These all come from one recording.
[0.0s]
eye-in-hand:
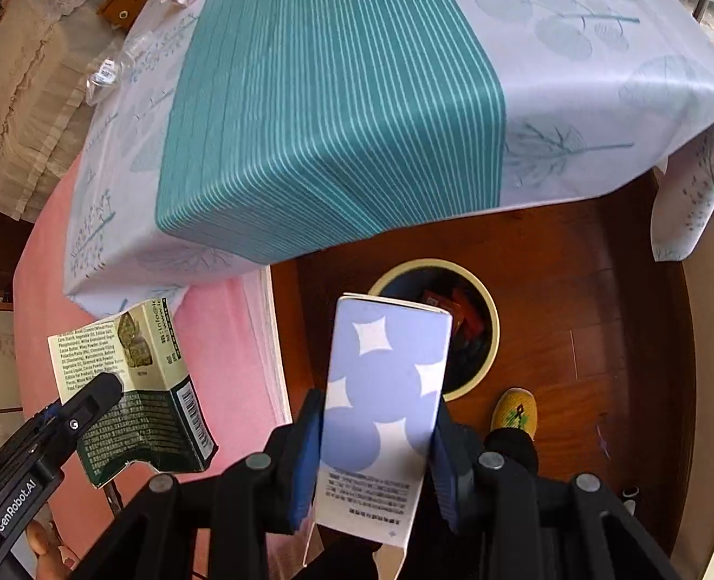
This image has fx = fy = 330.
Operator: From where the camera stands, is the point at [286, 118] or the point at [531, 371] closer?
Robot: The point at [286, 118], by the look of it.
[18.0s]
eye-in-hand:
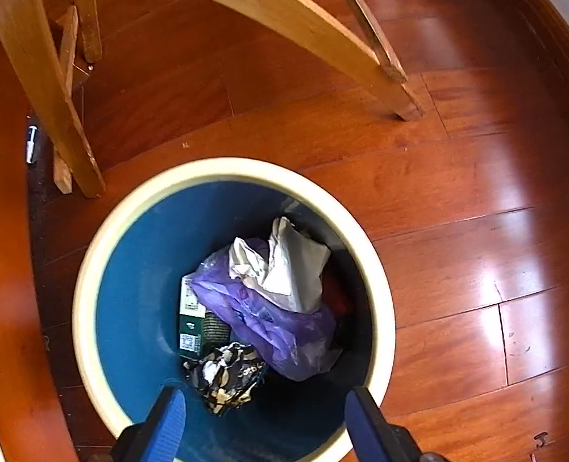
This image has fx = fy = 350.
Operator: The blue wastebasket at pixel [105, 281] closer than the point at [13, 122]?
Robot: Yes.
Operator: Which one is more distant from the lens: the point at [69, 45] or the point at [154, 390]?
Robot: The point at [69, 45].
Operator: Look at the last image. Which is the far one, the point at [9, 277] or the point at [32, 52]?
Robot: The point at [9, 277], I'd say.
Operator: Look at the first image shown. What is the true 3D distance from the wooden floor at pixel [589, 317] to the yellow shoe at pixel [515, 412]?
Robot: Roughly 28.2 cm in a straight line.
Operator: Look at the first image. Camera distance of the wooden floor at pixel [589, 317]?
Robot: About 62.8 cm from the camera.
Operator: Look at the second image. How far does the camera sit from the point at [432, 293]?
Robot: Close to 42.3 cm.
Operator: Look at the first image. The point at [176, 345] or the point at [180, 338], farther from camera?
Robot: The point at [180, 338], I'd say.
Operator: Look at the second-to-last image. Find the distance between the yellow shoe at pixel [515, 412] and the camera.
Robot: I'd estimate 63.6 cm.
